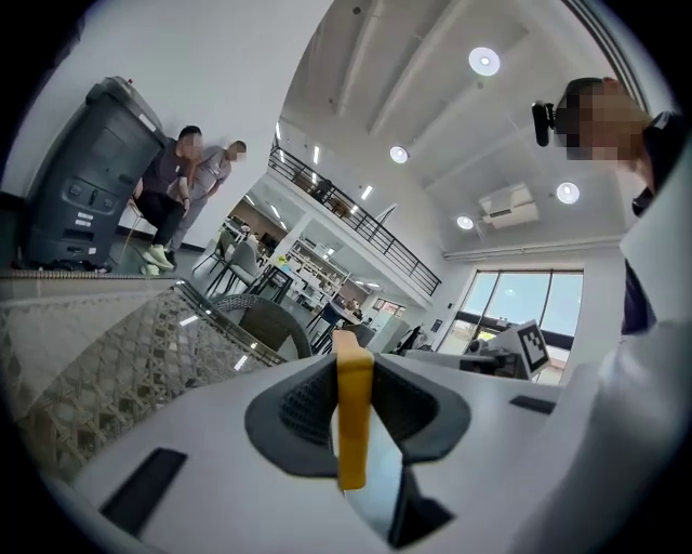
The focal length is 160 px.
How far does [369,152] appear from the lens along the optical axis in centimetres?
512.9

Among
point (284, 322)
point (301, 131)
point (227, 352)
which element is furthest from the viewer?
point (301, 131)

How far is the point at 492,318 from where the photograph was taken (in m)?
3.53

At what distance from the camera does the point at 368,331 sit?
1.90m

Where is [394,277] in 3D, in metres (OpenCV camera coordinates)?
(1.553, 0.030, 5.342)

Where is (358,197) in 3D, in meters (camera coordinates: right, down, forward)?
(0.526, -3.859, 7.489)

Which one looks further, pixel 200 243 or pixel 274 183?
pixel 274 183

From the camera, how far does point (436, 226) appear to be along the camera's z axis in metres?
5.96

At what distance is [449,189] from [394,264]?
326.8 centimetres

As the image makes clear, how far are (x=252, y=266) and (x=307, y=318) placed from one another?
2532mm

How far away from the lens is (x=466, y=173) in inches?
149.39

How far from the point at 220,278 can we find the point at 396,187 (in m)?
6.13

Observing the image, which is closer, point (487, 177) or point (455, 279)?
point (487, 177)

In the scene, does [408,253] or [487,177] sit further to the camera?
[408,253]

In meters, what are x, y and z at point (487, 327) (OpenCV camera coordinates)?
(3.795, 1.382, 3.554)

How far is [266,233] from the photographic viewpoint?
26.342ft

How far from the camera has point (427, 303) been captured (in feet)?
18.47

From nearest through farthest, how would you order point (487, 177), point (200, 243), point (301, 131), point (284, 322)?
point (284, 322)
point (200, 243)
point (487, 177)
point (301, 131)

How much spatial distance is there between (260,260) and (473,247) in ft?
21.86

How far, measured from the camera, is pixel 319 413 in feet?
0.26

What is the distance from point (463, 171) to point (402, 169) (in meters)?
2.22

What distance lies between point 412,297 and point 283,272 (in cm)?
461.5

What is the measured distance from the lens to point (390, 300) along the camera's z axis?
23.993 ft
